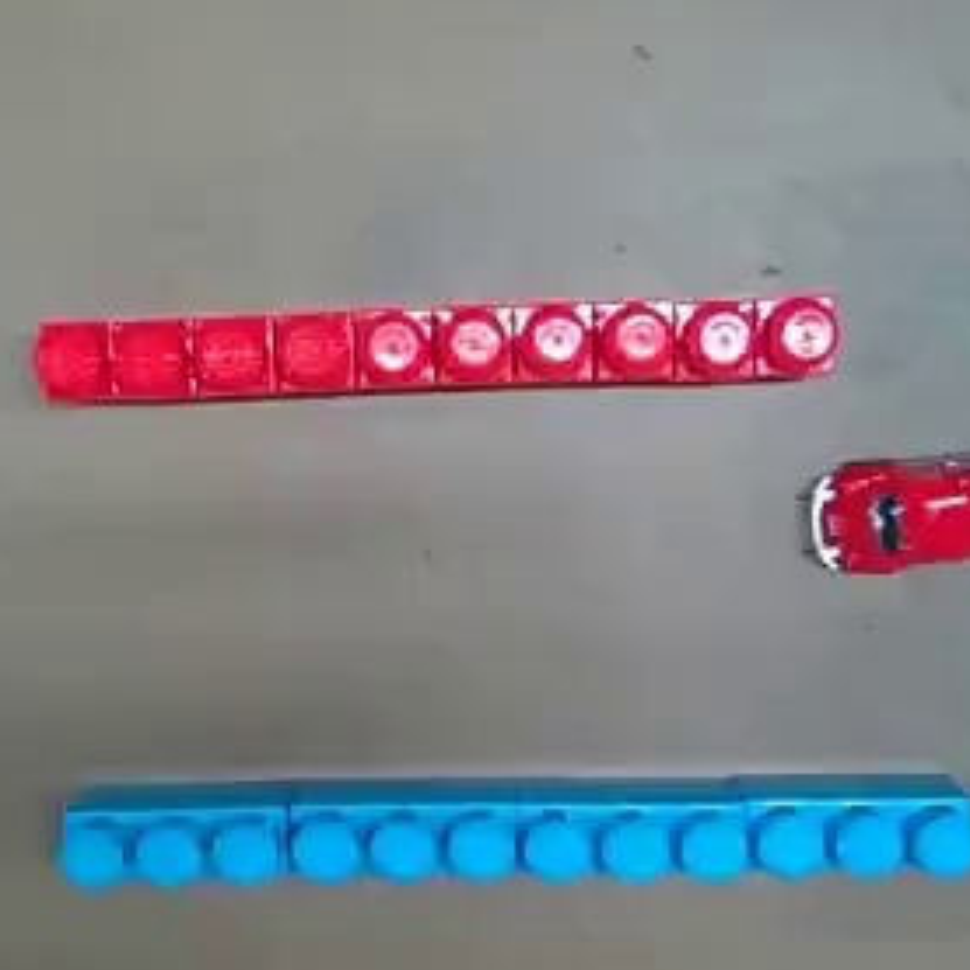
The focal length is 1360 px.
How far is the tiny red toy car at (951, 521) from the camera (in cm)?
55.2
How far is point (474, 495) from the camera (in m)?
0.57
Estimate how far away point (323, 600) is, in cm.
58.2
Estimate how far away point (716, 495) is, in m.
0.57
